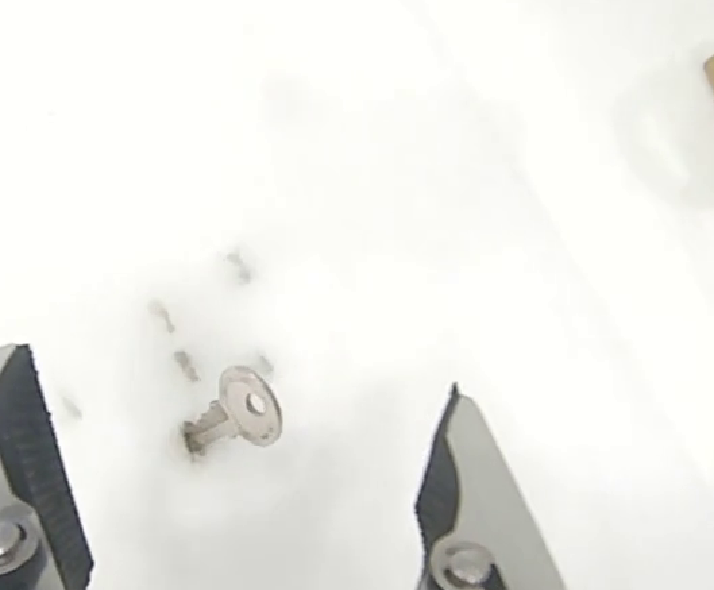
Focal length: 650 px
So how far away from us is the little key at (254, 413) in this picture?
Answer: ~15.5 centimetres
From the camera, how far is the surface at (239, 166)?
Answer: ~17.8 centimetres
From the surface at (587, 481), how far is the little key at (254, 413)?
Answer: ~9.2 centimetres
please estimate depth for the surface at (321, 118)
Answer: ~18.4 centimetres
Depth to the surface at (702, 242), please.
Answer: ~19.4 centimetres
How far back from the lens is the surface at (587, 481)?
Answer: ~17.7 centimetres
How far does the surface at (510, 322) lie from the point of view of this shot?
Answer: ~18.2 centimetres
